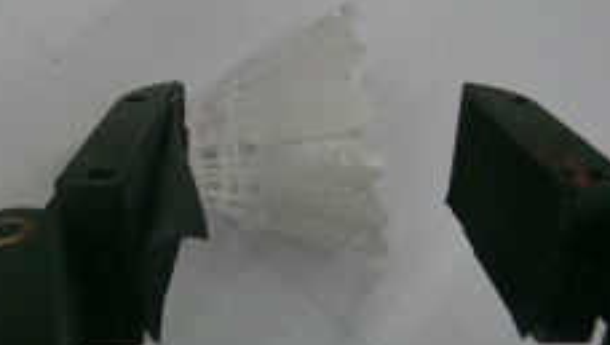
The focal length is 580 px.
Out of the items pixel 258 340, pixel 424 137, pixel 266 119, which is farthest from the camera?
pixel 424 137

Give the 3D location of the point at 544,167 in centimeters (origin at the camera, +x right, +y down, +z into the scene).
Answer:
(3.4, -0.1, 8.4)

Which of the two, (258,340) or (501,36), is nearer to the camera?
(258,340)

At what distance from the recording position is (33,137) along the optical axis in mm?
162

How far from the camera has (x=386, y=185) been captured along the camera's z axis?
0.174 meters

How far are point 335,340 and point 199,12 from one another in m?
0.107

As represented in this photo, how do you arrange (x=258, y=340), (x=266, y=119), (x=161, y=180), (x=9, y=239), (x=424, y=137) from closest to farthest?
(x=9, y=239) → (x=161, y=180) → (x=266, y=119) → (x=258, y=340) → (x=424, y=137)

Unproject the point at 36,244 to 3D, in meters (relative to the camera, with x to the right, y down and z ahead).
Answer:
(-0.034, 0.009, 0.072)

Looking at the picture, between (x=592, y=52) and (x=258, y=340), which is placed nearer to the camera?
(x=258, y=340)

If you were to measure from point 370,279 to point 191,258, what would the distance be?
0.051m

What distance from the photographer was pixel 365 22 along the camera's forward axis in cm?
18.8

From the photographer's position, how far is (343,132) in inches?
4.22

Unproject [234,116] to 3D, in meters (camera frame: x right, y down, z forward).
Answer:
(-0.015, -0.012, 0.125)

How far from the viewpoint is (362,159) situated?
105 millimetres

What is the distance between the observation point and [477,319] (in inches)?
6.60

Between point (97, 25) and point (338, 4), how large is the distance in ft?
0.249

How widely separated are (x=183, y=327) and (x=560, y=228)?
10.6 centimetres

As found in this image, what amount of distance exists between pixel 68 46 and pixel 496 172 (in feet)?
0.433

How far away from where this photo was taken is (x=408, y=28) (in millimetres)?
190

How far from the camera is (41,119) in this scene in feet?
0.538

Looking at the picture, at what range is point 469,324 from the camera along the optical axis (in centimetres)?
16.7

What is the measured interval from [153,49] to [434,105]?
0.291ft
